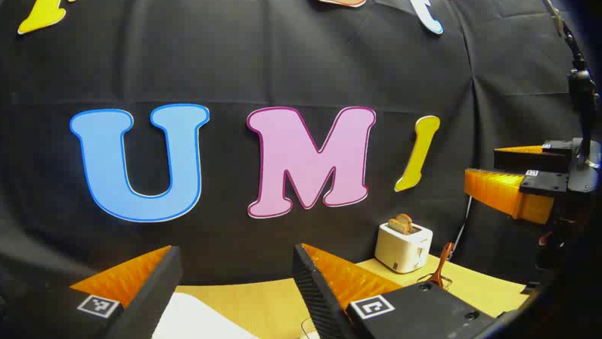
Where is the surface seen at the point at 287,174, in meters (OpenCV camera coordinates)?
(-0.033, 0.014, 0.589)

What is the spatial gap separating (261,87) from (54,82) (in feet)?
1.696

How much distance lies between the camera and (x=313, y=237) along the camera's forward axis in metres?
0.704

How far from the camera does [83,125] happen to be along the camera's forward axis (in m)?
0.367

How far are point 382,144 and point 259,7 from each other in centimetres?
53.4

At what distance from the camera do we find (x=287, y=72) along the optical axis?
52.2 cm

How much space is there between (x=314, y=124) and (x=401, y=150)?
0.320 meters

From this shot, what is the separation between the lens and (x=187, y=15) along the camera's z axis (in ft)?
1.348

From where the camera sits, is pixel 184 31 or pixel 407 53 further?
pixel 407 53

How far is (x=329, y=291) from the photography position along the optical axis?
92 mm

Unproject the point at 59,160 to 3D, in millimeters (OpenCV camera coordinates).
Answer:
(-559, 0, 359)

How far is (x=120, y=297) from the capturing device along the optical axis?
0.062m

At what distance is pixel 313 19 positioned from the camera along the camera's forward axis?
0.522 m

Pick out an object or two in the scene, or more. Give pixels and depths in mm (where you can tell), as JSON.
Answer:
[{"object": "white toaster", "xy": [402, 245], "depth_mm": 726}, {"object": "wooden spoon", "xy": [442, 259]}, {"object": "wooden table", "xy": [262, 309], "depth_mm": 605}]

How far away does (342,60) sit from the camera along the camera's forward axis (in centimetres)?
56.4

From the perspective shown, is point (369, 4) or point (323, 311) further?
point (369, 4)

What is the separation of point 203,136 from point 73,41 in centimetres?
44.3

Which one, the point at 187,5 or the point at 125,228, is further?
the point at 125,228
